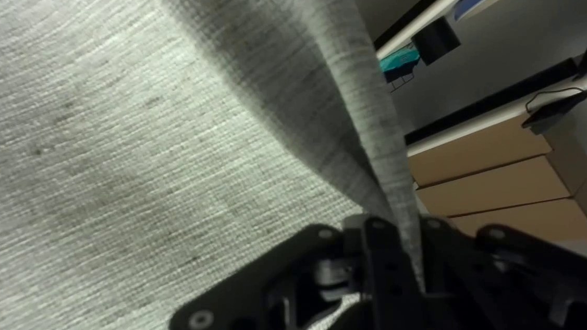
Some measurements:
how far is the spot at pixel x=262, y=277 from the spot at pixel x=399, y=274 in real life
35 millimeters
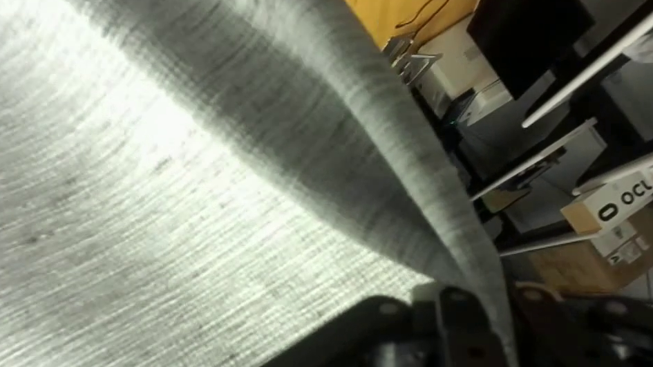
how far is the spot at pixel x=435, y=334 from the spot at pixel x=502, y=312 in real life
19 millimeters
